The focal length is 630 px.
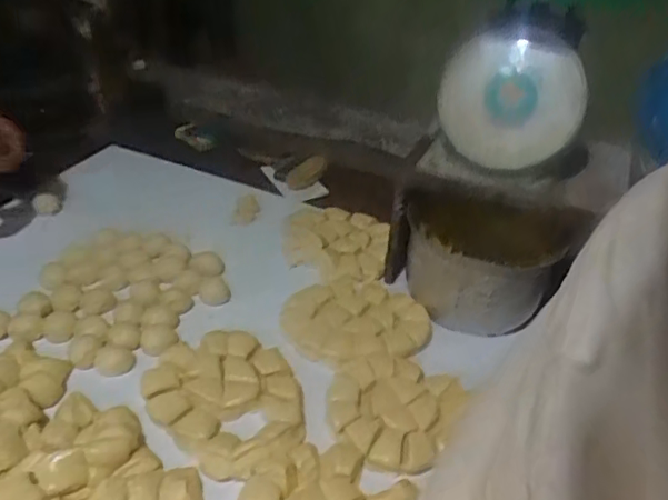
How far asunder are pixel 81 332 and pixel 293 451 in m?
0.362

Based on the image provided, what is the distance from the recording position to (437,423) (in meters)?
0.774

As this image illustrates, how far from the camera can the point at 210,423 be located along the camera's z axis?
772mm

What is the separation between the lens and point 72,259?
100.0 cm

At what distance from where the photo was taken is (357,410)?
79.5cm

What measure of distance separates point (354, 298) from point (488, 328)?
0.679 ft

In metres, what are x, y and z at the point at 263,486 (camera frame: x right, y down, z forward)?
(-0.078, 0.263, 0.695)

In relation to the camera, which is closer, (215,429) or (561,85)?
(215,429)

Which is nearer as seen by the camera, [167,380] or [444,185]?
[167,380]

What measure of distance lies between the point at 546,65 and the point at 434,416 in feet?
1.629

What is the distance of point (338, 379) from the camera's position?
83.6cm

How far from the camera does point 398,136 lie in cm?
158.9

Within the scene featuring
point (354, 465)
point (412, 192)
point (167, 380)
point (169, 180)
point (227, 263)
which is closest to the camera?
point (354, 465)

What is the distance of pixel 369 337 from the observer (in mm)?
900

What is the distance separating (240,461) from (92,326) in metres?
0.324

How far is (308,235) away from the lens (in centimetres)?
107.1

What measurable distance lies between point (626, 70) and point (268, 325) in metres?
0.655

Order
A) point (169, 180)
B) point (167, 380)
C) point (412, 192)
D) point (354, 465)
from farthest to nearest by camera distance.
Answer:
point (169, 180)
point (412, 192)
point (167, 380)
point (354, 465)

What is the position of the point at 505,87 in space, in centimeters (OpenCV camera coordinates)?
(23.8, -22.7, 87.4)

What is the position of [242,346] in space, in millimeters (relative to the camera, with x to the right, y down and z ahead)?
(-128, 135, 877)

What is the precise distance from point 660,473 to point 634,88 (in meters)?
0.842

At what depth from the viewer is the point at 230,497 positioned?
0.716m

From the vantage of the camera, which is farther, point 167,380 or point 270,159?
point 270,159
